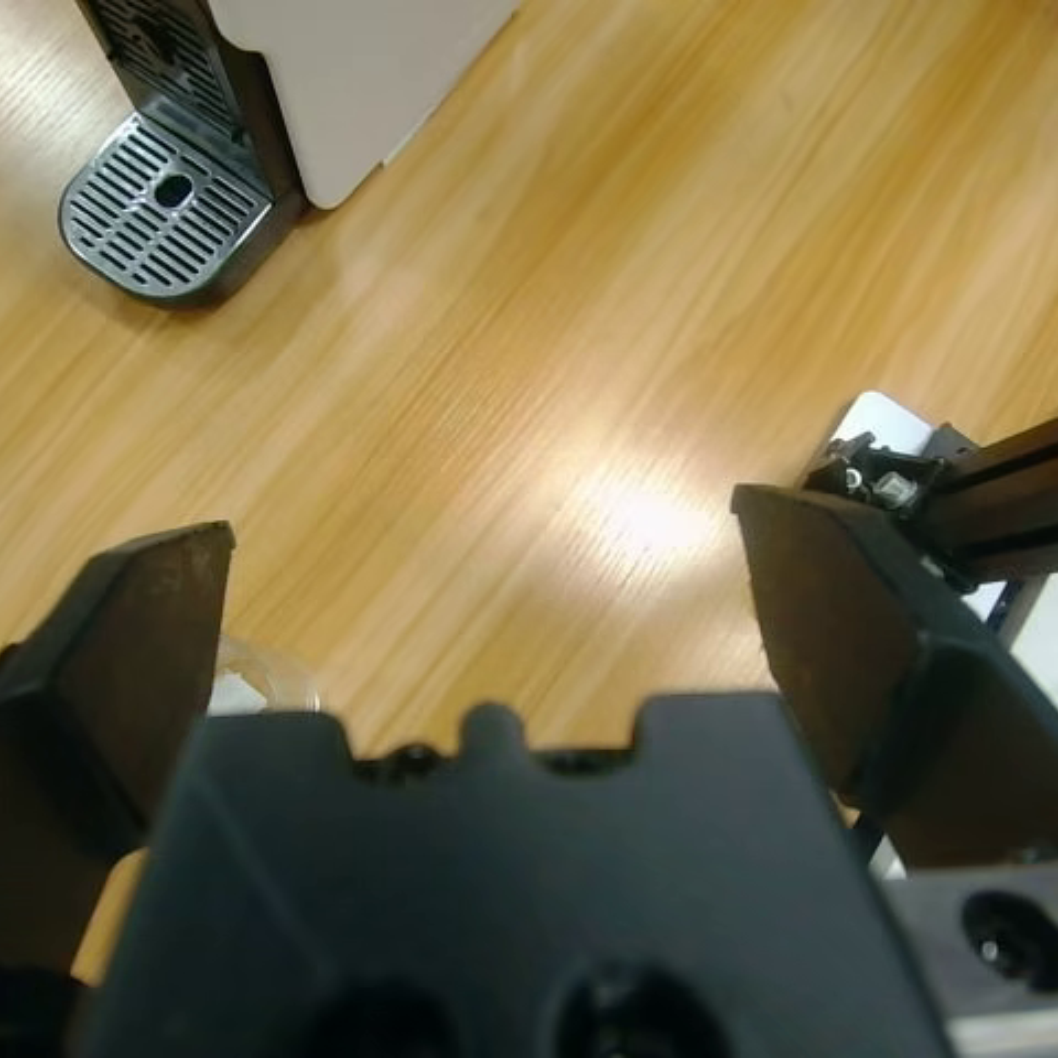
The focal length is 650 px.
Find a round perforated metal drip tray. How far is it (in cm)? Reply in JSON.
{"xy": [157, 214], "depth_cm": 30.8}
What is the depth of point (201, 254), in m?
0.306
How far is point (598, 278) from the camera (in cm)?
34.4
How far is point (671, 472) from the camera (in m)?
0.332
